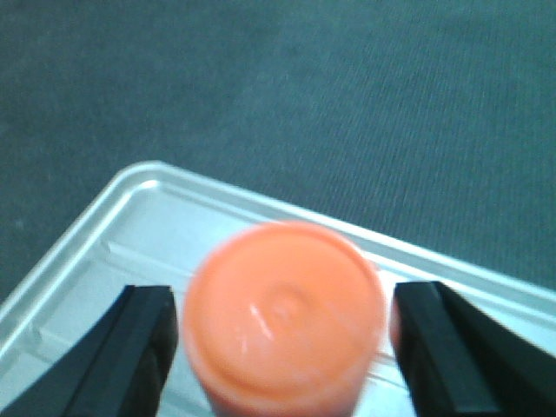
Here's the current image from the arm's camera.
Question: What is the distance between the camera and pixel (x=65, y=35)? Tell me briefly.
Answer: 313 millimeters, roughly.

Question: Checking: how far is pixel (x=456, y=113) from my camera right now? Tell me briefly.
Answer: Around 260 millimeters.

Question: What's the z-distance of pixel (x=84, y=372) from the camera? Tell me briefly.
Answer: About 75 millimeters from the camera.

Question: Where along the depth axis is pixel (x=274, y=119), counting from the camera? Tell me briefly.
Answer: It's roughly 258 millimeters from the lens.

Question: Hey, which is nearer the camera, pixel (x=268, y=336) or pixel (x=164, y=216)? Tell me briefly.
Answer: Pixel (x=268, y=336), I think.

Question: What distance separates pixel (x=89, y=28) from the camera? Tell me briefly.
Answer: Its depth is about 319 millimeters.

